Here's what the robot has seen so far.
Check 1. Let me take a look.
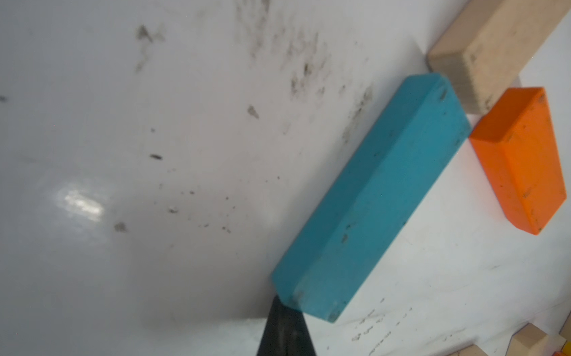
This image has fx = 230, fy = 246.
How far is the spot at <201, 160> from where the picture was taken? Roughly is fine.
Roughly 7 cm.

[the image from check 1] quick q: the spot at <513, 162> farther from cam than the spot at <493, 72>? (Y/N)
Y

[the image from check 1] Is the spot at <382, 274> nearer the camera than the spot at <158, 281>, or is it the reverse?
The spot at <158, 281> sits closer.

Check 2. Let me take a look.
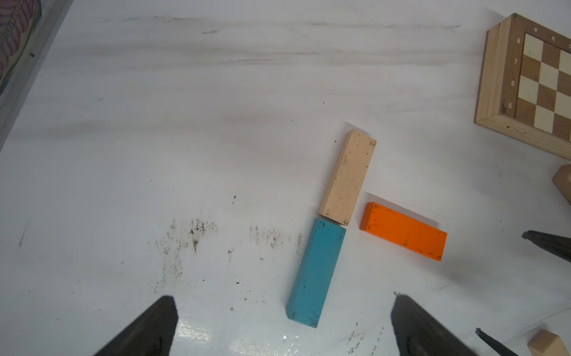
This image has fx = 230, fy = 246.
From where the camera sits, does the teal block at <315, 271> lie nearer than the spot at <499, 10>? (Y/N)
Y

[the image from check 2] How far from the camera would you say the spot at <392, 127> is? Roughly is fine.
26 cm, roughly.

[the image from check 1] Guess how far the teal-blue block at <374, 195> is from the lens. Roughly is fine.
8 cm or so.

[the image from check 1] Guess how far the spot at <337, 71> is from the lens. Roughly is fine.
Close to 7 cm.

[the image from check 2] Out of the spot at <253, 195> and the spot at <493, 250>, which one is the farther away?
The spot at <493, 250> is more distant.

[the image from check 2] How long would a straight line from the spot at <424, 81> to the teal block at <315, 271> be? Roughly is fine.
24 cm

